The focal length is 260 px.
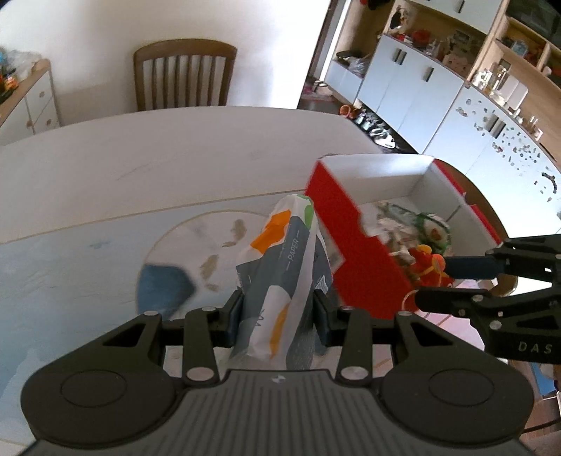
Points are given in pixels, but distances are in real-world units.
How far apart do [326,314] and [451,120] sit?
7.186 ft

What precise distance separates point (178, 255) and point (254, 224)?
114mm

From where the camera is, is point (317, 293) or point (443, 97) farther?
point (443, 97)

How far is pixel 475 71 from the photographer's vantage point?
1.256m

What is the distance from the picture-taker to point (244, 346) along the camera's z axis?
0.092 metres

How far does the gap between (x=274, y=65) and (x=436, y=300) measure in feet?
4.388

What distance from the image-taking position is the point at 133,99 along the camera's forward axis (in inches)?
38.00

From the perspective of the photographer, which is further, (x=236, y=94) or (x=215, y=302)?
(x=236, y=94)

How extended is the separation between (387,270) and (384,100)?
2.464m

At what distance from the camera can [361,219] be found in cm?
28.1

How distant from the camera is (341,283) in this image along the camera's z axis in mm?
332

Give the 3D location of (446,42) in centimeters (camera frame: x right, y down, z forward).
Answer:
(153.7, -175.1, 154.2)

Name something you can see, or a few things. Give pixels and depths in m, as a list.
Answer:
- tissue pack (280,280): 0.109 m
- desk (175,150): 0.424 m

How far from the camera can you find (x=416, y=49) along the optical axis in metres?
1.626

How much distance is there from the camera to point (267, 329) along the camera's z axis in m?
0.094

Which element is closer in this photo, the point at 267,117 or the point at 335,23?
the point at 267,117

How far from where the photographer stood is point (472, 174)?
1552 millimetres

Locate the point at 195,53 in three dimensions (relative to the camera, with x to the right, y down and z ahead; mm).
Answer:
(-359, -772, 894)
